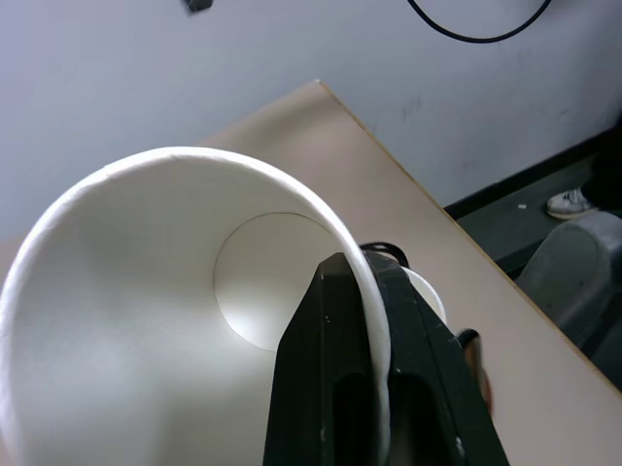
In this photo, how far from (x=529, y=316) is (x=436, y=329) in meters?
0.267

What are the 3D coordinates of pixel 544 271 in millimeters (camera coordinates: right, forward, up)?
(285, 464, -44)

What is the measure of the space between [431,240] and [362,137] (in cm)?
19.3

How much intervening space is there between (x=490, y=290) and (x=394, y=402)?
0.922 feet

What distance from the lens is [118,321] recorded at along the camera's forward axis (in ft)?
0.295

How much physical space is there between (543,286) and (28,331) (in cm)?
51.8

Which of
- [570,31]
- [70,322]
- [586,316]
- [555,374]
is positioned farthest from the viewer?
[570,31]

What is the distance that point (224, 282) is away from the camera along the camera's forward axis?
0.129 m

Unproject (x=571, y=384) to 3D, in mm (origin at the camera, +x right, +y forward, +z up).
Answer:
(170, 248, -98)

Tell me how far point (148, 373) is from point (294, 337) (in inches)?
2.15

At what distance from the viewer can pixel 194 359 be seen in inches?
4.49

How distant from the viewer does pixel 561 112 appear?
3.224 feet

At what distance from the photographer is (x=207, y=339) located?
0.401ft

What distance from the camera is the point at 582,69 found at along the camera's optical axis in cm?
91.2

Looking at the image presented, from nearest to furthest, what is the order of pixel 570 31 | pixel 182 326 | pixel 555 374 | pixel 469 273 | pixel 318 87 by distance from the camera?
pixel 182 326 < pixel 555 374 < pixel 469 273 < pixel 318 87 < pixel 570 31

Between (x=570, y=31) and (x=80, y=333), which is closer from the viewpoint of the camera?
(x=80, y=333)

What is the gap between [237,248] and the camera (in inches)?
4.93

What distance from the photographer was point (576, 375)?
0.821 feet

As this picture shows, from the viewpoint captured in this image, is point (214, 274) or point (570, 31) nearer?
point (214, 274)

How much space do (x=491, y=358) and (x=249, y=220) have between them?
23.4 cm

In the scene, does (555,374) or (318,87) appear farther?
(318,87)

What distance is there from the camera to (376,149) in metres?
0.466

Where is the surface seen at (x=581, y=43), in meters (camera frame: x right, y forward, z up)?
(0.618, 0.865, 0.442)
